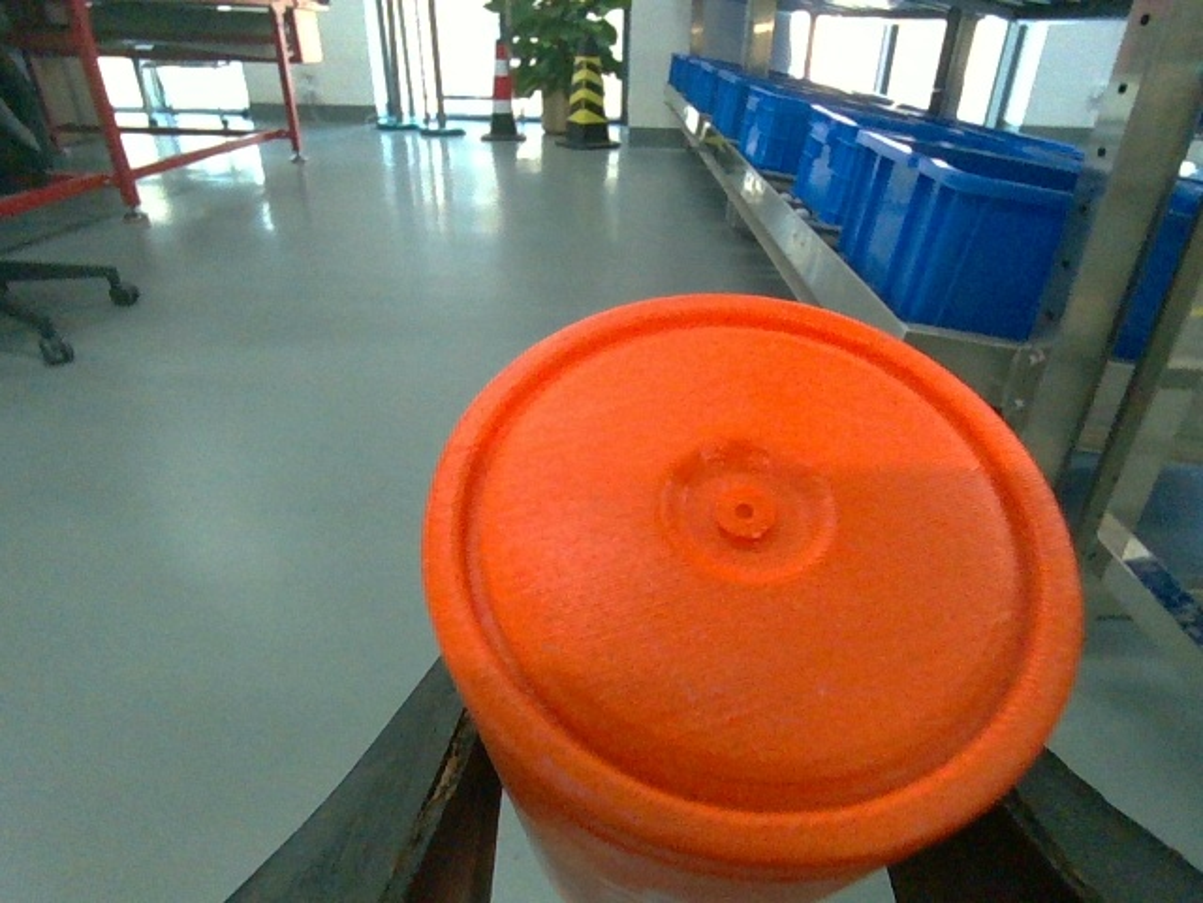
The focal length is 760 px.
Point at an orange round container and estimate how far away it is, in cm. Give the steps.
Position in the image: (754, 591)
Opposite edges: (619, 309), (885, 862)
Size in the image = √((885 − 619)² + (862 − 309)²) = 614 px
True size ≈ 5.0 cm
Depth = focal length × true size / size in the image = 760 × 5.0 / 614 = 6.2 cm
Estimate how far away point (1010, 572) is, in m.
0.063
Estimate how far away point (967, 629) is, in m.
0.061
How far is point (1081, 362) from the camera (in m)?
0.740
